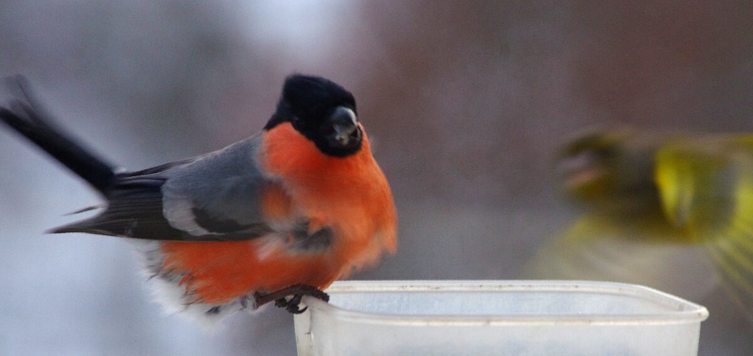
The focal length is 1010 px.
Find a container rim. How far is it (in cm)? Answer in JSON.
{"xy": [511, 319], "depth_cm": 33.5}
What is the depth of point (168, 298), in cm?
46.2
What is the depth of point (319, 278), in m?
0.427
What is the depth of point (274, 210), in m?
0.424
